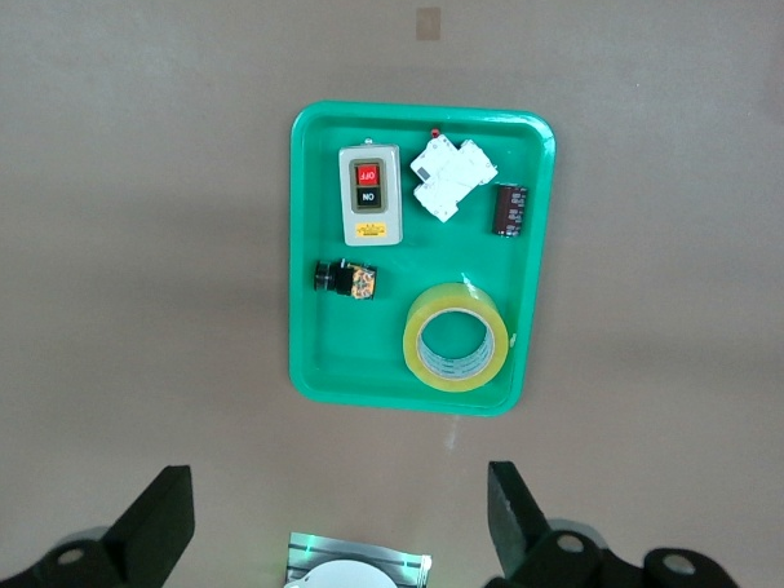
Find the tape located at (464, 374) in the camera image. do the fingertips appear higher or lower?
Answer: lower
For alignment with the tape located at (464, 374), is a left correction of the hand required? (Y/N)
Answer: N
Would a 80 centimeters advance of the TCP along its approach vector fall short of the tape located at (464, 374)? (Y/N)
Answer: N
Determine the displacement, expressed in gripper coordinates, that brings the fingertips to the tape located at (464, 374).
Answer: right: 10.7 centimeters, then down: 7.0 centimeters, then forward: 37.8 centimeters
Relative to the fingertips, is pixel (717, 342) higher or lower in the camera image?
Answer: higher
